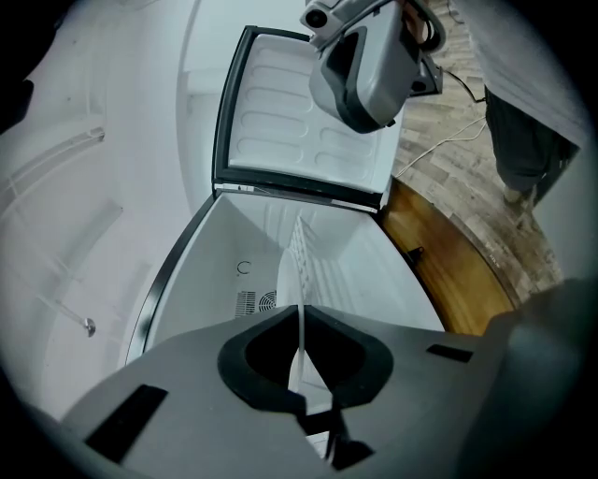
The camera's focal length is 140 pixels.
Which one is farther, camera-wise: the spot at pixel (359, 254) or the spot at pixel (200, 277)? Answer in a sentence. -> I think the spot at pixel (359, 254).
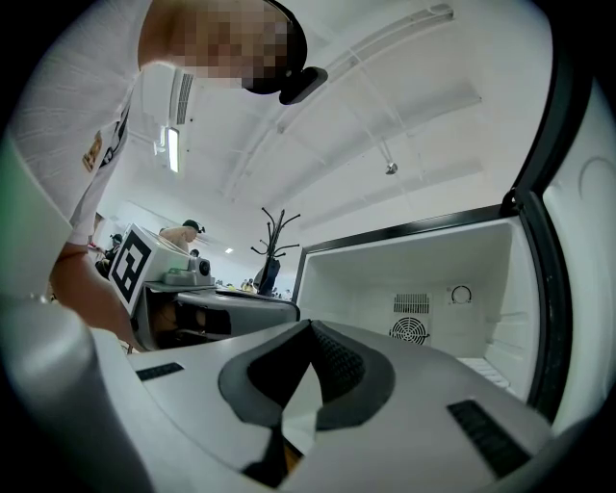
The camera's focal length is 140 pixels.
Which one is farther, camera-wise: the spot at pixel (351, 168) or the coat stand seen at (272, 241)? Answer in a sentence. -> I think the spot at pixel (351, 168).
